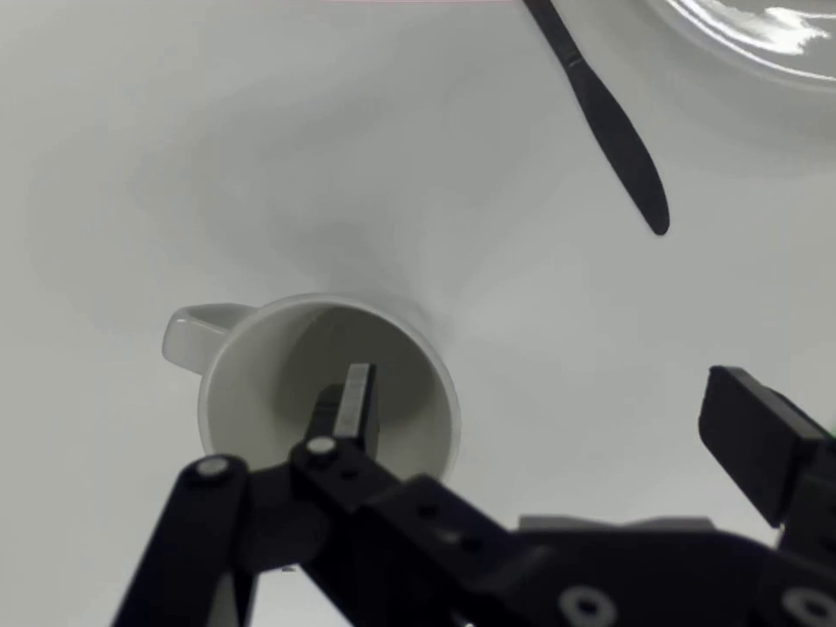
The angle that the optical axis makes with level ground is 79°.
